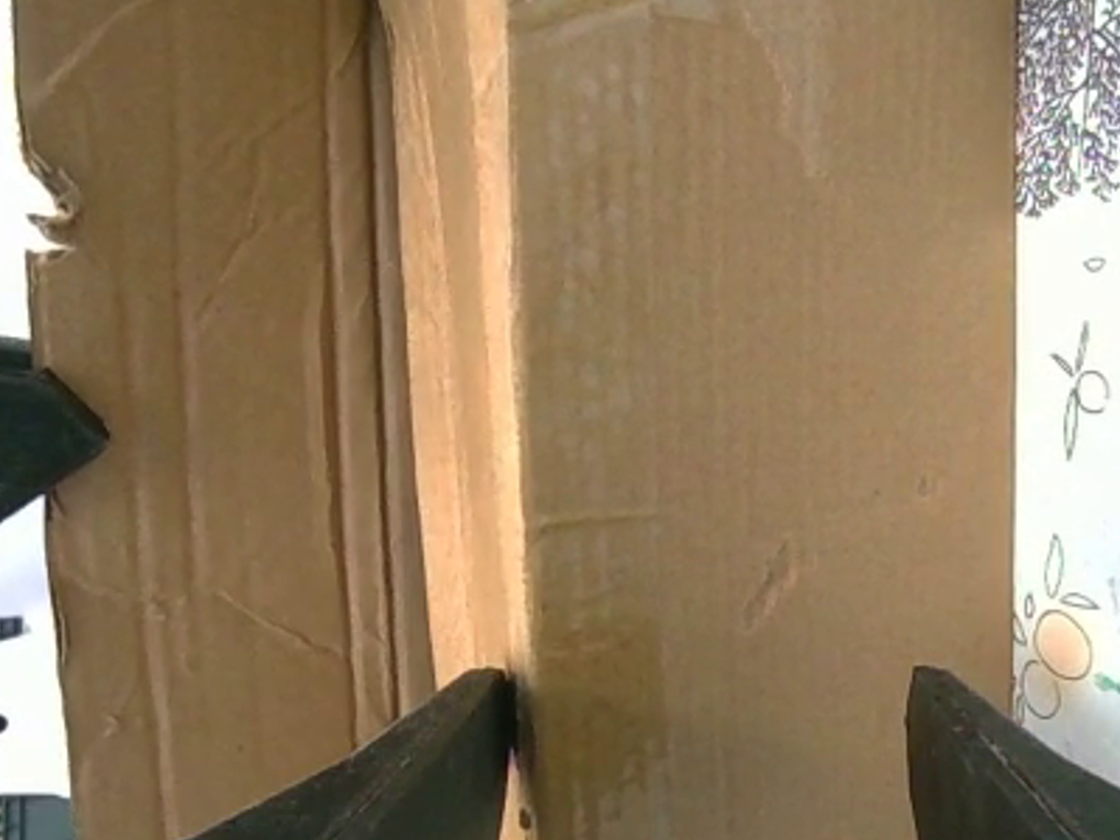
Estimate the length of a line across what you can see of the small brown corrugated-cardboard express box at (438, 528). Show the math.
Actual size ≈ 14.6 cm
Endpoints: (51, 528), (1009, 528)
Apparent size = 1009 - 51 = 958 px
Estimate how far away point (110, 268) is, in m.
0.152
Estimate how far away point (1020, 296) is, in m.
0.184
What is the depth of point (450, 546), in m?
0.164
